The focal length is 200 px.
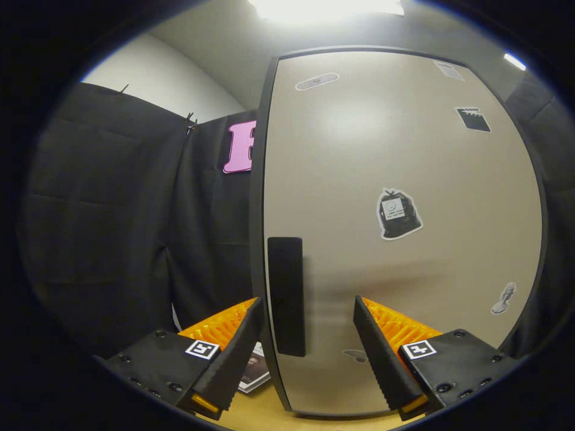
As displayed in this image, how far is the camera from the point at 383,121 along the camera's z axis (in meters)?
0.169

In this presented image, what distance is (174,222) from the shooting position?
37.77 inches

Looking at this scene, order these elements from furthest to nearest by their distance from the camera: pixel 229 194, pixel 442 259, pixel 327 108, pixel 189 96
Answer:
pixel 189 96, pixel 229 194, pixel 327 108, pixel 442 259

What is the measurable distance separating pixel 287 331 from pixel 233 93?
110.80 inches

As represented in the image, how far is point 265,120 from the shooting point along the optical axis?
224 millimetres

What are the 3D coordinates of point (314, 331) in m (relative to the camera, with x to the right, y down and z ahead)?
(0.026, 0.147, 0.175)

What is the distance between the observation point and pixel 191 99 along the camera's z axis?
67.20 inches

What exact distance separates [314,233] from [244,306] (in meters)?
0.102

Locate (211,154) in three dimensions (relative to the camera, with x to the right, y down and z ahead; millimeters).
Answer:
(-446, -397, 984)

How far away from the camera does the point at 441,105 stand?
13.9 cm

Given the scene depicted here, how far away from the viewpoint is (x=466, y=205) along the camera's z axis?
0.420ft

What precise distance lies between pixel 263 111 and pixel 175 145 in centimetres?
115.4

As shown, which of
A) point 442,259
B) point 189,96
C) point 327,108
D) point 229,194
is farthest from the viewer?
point 189,96

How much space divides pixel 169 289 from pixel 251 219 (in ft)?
3.540

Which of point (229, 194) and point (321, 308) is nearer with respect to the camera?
point (321, 308)

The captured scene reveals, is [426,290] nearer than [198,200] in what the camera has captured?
Yes

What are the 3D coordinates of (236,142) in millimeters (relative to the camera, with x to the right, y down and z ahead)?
(-280, -441, 933)

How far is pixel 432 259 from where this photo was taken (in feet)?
0.459

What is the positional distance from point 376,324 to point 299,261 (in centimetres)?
8.7

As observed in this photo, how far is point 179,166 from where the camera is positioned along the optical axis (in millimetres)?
1004

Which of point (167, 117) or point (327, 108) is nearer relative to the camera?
point (327, 108)

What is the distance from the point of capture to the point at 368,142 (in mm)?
174

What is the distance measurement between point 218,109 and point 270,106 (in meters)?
2.570
